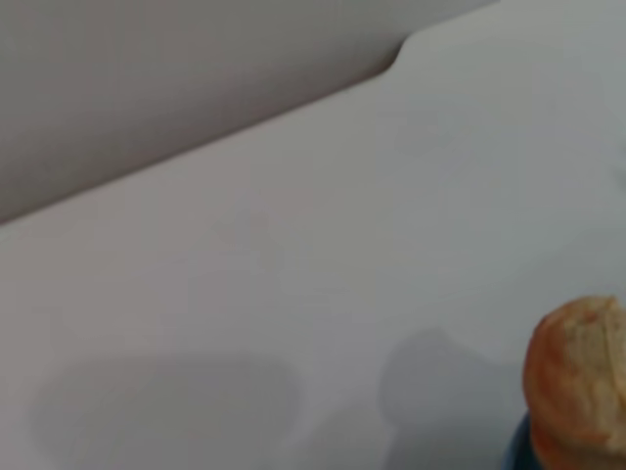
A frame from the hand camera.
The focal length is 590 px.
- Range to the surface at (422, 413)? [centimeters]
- Maybe 25.8 centimeters.
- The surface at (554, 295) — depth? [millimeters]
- 305 millimeters.
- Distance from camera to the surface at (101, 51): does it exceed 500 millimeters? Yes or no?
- No
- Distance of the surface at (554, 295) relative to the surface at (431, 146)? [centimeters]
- About 11.1 centimeters.
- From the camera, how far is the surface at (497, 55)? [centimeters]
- Looks like 42.1 centimeters.
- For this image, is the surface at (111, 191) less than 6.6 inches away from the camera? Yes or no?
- No
